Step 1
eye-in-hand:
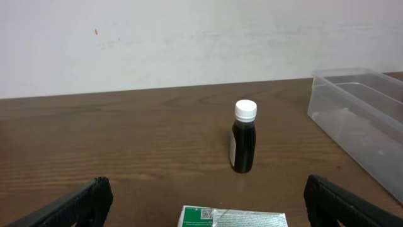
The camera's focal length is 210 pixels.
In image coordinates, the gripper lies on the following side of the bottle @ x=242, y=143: left.
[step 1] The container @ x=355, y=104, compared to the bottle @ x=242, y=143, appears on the right side in the image.
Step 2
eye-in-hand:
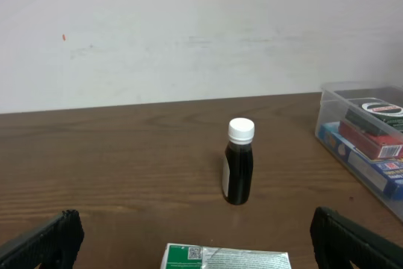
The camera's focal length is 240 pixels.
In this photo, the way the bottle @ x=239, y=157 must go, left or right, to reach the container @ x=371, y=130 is right.
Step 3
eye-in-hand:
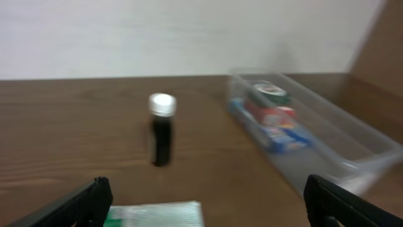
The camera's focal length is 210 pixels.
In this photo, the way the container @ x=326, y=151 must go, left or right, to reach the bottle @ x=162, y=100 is left.
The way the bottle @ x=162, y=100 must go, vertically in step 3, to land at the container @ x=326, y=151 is down.
